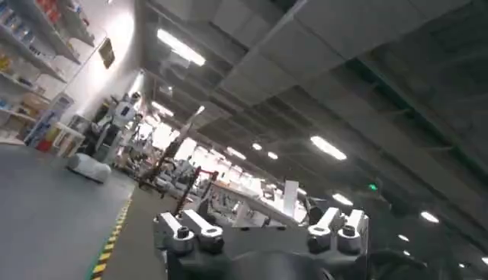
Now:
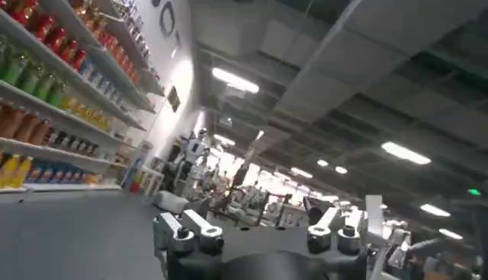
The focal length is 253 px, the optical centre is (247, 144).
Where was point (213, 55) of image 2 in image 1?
[161, 14]
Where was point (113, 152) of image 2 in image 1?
[18, 100]
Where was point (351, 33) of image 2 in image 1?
[299, 25]
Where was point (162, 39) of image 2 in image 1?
out of view
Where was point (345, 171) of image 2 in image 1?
[276, 157]
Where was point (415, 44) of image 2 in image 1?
[351, 50]
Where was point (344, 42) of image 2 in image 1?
[292, 33]
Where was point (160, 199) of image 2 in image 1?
[76, 162]
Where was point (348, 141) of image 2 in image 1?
[282, 130]
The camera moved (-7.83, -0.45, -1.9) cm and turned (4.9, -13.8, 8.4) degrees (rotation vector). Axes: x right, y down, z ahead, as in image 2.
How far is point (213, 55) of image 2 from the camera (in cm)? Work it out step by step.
Same point in image 1: (161, 14)
Lens distortion: small
With the camera's turn undone = (161, 14) rotated by (-4.9, 13.8, -8.4) degrees = (212, 55)
Disparity in x = 212 − 213 = -1 px, too small to triangulate
Estimated depth ≈ 655.5 cm
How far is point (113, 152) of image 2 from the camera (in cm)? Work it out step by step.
Same point in image 1: (18, 100)
Lens distortion: small
With the camera's turn undone = (18, 100) rotated by (-4.9, 13.8, -8.4) degrees = (110, 151)
Disparity in x = 110 − 113 = -3 px, too small to triangulate
Estimated depth ≈ 399.9 cm
